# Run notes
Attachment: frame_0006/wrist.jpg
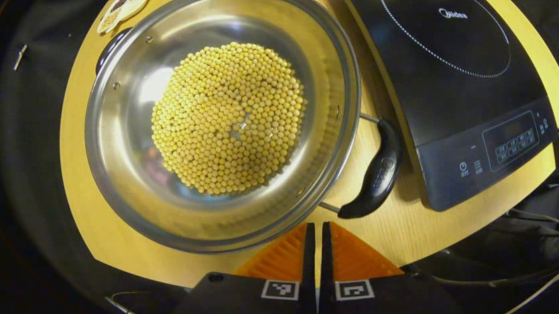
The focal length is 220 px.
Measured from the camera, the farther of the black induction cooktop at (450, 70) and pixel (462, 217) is pixel (462, 217).
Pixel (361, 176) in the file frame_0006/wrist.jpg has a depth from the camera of 8 inches.
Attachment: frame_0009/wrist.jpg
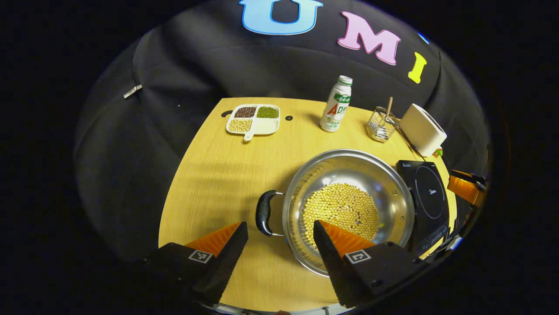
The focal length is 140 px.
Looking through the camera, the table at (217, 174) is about 12 inches away.
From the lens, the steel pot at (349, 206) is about 10 inches away.
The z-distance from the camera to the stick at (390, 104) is 14 inches.
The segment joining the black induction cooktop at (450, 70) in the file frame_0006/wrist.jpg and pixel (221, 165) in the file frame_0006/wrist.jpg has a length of 10 inches.
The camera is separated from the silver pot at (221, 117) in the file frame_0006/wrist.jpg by 9 inches.
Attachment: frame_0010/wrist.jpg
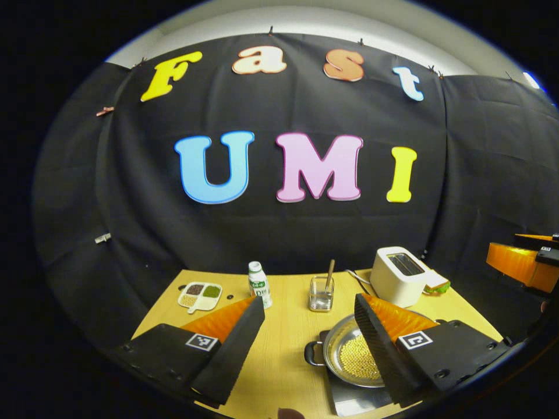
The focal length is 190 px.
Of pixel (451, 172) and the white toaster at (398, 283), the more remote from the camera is pixel (451, 172).
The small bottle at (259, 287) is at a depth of 21 inches.
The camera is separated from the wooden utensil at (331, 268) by 23 inches.
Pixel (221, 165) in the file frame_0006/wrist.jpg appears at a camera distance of 8 inches.
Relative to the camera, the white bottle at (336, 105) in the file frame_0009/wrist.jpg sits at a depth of 13 inches.
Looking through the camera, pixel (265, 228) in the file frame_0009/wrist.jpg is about 7 inches away.
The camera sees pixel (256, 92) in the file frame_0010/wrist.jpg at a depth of 25 inches.
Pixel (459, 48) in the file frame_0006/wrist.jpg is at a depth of 5 inches.
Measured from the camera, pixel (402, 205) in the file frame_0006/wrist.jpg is 8 inches away.
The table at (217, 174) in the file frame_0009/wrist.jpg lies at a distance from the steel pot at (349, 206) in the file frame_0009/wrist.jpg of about 12 inches.
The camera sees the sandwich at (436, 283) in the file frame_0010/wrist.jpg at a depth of 17 inches.
